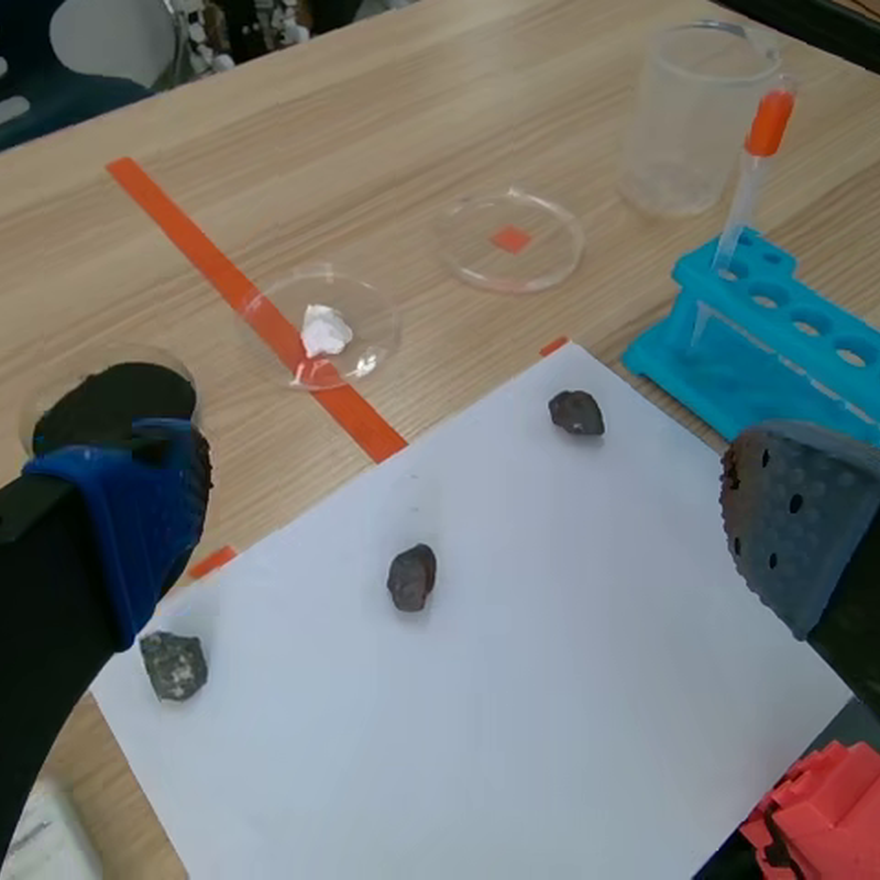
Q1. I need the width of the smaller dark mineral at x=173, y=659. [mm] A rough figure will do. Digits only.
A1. 22

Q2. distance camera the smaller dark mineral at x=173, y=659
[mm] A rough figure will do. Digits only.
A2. 280

